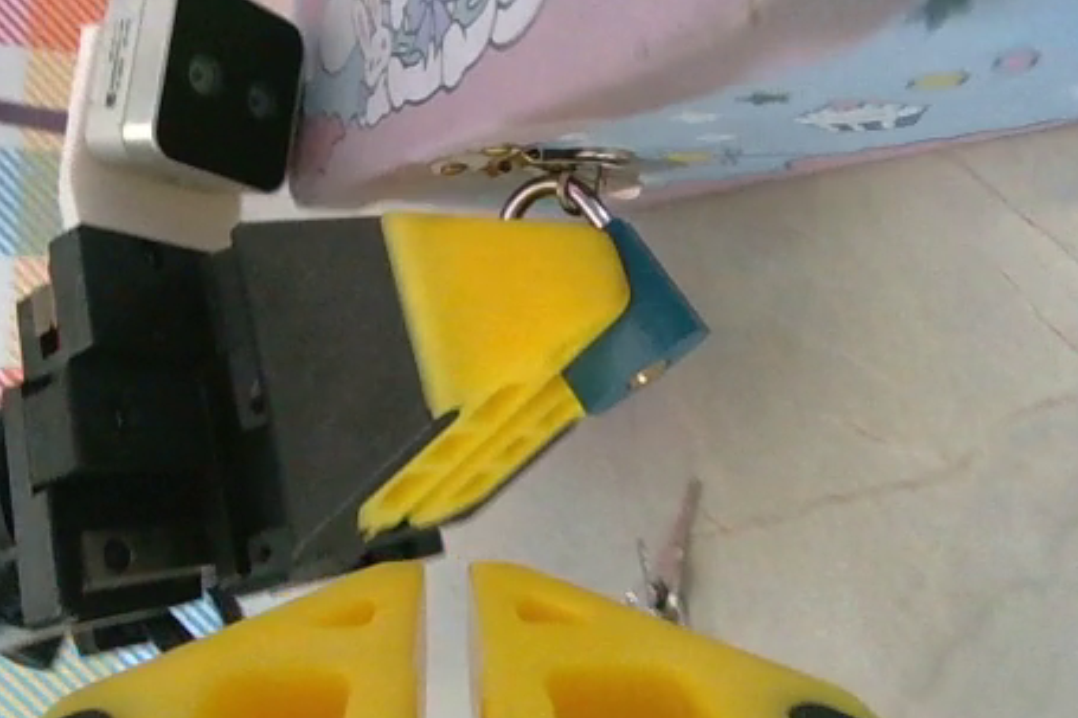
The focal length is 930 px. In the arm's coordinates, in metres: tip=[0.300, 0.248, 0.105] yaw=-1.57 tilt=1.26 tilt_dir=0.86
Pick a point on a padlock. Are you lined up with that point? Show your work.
Padlock: at (659, 328)
Spot straight below the gripper: (1076, 561)
Offset right in the picture ≈ -0.034 m
Offset up in the picture ≈ 0.036 m
Picture right, in the arm's axes = (cos(yaw), sin(yaw)) = (cos(-1.57), sin(-1.57)) = (0.001, -1.000)
Picture up, in the arm's axes = (-sin(yaw), cos(yaw)) = (1.000, 0.001)
Move = offset right × picture right + offset up × picture up = -0.034 × (0.001, -1.000) + 0.036 × (1.000, 0.001) = (0.036, 0.034) m
Target = tip + move = (0.300, 0.248) + (0.036, 0.034) = (0.336, 0.282) m
Distance to move = √(0.036² + 0.034²) = 0.050 m
Lined up (within 0.02 m)? 0.050 ≥ 0.02, so no
